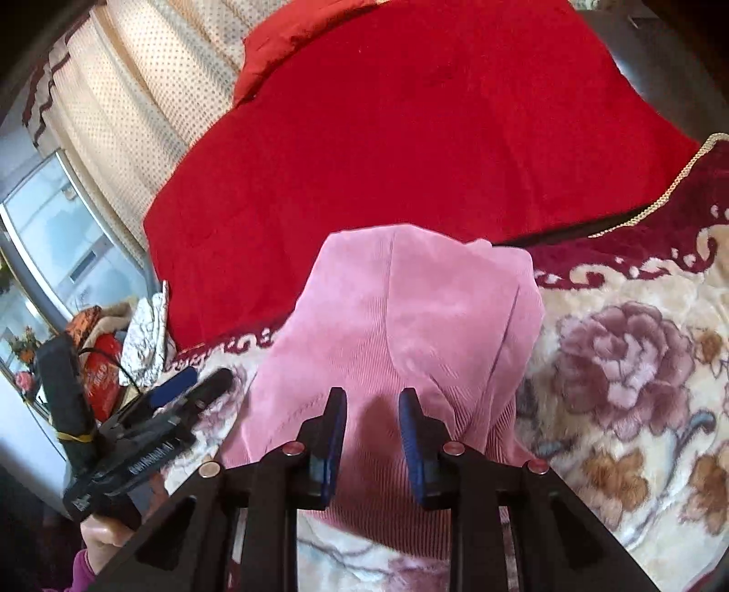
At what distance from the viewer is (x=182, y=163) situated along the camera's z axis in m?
0.608

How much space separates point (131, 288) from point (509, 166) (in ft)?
5.213

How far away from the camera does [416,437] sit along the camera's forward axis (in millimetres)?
86

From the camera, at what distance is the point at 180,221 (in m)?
0.650

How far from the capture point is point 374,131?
0.366 m

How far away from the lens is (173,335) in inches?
30.41

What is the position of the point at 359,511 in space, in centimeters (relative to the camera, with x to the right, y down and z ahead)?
(-0.4, 8.8, 10.9)

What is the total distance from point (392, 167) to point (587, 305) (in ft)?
1.042

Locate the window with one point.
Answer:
[95, 247]

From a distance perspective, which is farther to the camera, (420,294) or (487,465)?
(420,294)

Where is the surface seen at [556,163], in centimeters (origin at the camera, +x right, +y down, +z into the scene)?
(24.3, -20.5, 26.0)

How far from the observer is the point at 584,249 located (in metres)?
0.274

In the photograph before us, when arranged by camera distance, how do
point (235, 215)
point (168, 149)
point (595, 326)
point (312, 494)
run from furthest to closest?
point (168, 149) > point (235, 215) > point (595, 326) > point (312, 494)

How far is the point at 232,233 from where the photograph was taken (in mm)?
552

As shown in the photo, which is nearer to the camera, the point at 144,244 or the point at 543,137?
the point at 543,137

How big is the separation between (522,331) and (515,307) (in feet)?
0.060

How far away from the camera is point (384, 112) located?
0.350m

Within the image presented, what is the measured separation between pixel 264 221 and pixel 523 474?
1.841 feet
